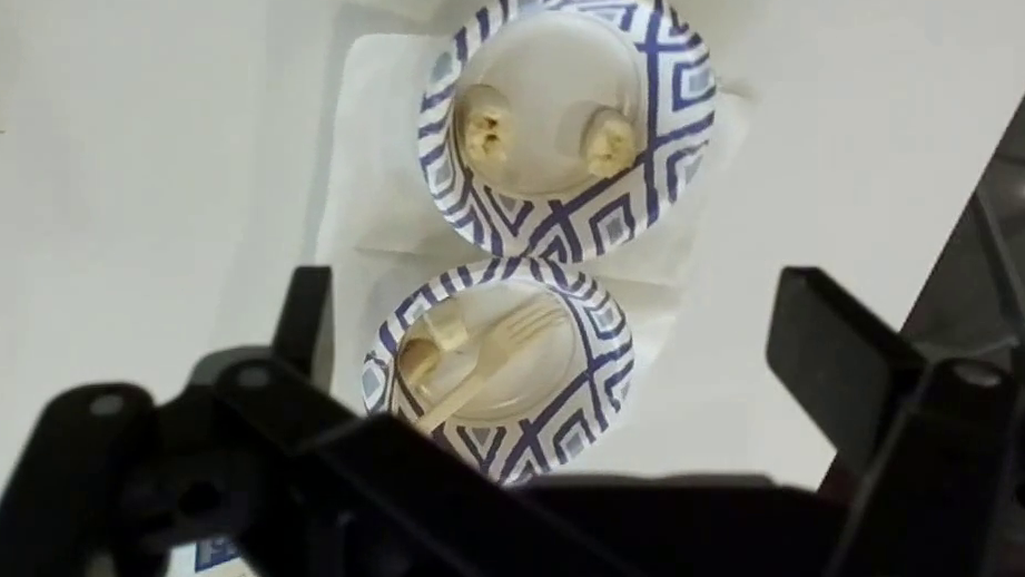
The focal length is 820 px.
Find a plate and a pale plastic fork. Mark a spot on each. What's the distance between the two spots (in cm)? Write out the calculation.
Plate: at (565, 227), depth ~ 43.3 cm
Pale plastic fork: at (536, 316), depth ~ 47.0 cm
Difference across the image ~ 5.2 cm
Depth difference = 47.0 - 43.3 = 3.7 cm
Total distance = sqrt(difference across the image**2 + depth difference**2) = sqrt(5.2**2 + 3.7**2) = 6.4 cm
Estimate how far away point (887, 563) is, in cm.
7.3
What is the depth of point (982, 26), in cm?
45.5
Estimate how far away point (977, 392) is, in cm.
11.0
